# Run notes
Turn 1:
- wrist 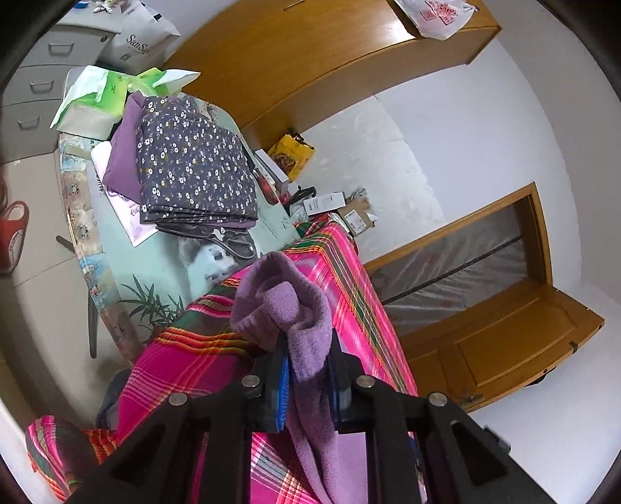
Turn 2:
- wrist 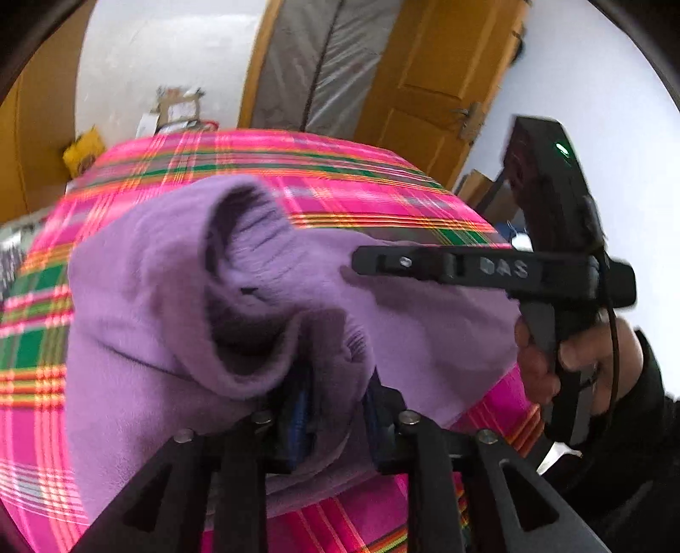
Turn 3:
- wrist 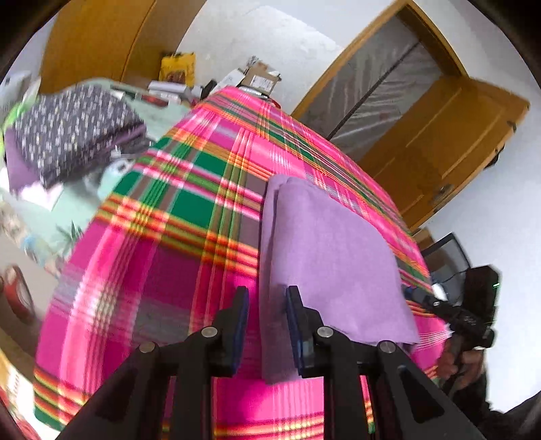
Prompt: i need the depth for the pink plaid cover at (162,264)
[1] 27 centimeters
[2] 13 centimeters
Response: [2]

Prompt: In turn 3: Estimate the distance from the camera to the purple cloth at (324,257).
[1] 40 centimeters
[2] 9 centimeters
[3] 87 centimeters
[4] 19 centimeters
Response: [4]

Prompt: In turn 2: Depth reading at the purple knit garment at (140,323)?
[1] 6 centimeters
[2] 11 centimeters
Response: [2]

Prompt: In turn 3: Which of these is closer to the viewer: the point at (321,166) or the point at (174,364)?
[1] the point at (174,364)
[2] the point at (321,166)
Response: [1]

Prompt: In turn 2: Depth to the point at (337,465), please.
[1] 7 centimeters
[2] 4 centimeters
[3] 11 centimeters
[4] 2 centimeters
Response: [3]

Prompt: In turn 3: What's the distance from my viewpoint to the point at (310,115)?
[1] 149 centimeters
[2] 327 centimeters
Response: [1]

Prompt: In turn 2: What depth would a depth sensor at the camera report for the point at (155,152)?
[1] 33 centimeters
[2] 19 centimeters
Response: [1]

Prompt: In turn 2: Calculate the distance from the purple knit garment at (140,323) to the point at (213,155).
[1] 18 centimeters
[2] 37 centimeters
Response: [2]

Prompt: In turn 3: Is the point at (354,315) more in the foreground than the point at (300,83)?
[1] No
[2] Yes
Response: [2]

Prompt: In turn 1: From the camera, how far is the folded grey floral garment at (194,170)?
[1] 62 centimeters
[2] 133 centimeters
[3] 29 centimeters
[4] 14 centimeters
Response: [3]

